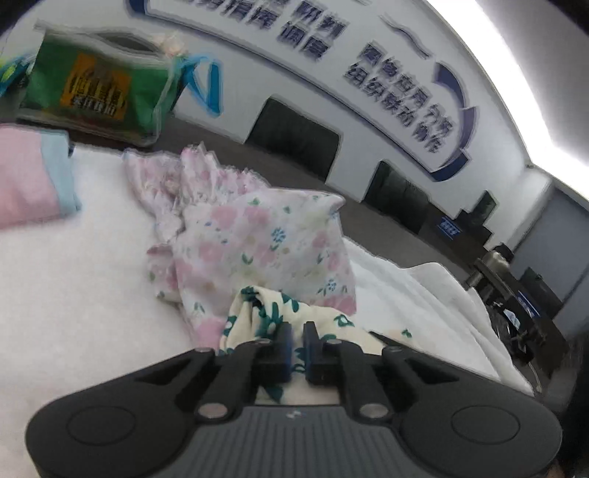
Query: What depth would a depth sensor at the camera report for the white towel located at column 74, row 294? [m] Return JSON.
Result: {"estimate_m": 0.13}
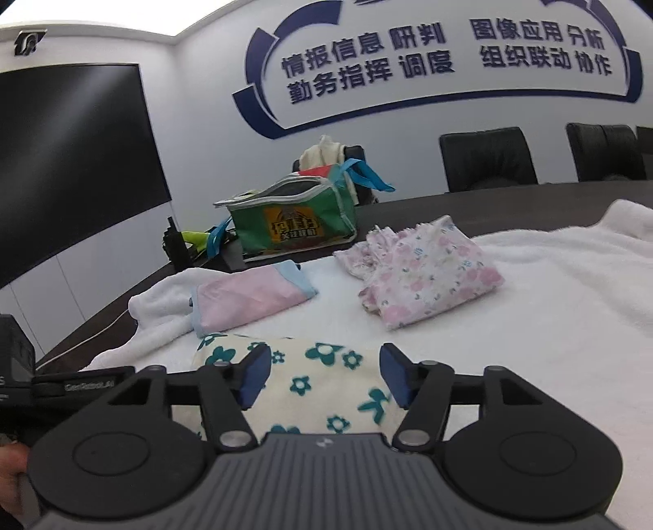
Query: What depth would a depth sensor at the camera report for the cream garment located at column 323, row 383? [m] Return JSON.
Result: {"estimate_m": 0.19}
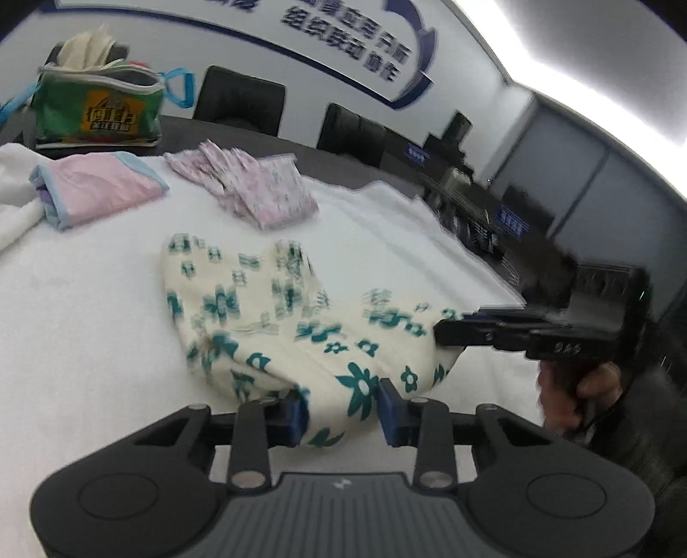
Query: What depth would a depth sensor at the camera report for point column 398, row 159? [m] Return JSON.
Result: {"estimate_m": 2.82}
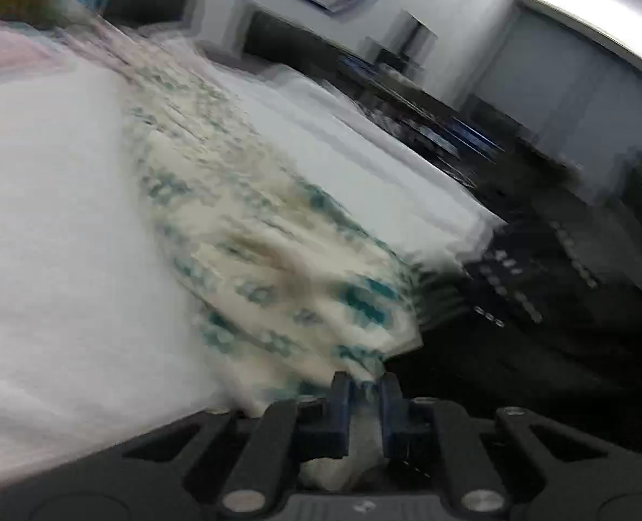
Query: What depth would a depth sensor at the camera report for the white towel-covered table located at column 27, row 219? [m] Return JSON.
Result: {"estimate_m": 0.19}
